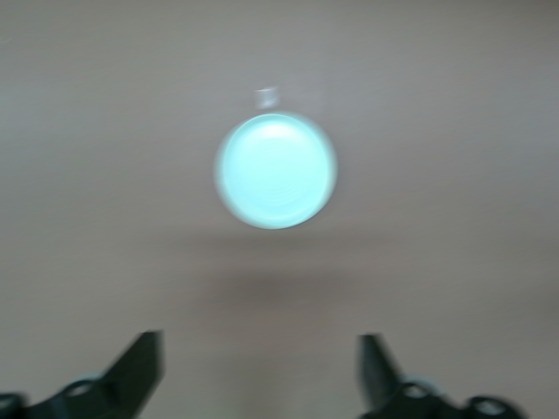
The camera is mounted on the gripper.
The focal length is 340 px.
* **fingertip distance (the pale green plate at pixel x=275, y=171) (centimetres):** 41.6
